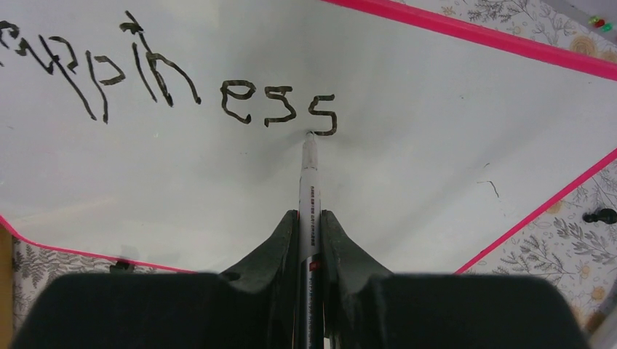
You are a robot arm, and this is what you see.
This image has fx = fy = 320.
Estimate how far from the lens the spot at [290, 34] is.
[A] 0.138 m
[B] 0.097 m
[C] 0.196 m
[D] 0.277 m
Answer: [A] 0.138 m
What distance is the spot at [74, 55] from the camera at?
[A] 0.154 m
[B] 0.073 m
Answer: [A] 0.154 m
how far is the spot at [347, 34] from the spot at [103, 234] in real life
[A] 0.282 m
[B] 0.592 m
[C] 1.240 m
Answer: [A] 0.282 m
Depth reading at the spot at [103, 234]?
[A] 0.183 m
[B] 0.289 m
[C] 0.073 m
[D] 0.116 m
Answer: [B] 0.289 m
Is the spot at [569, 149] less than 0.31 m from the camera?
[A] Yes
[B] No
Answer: [A] Yes
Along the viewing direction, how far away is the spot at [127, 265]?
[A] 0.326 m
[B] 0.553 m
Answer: [A] 0.326 m
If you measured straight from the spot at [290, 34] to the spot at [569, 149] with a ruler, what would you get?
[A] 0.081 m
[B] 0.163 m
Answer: [B] 0.163 m
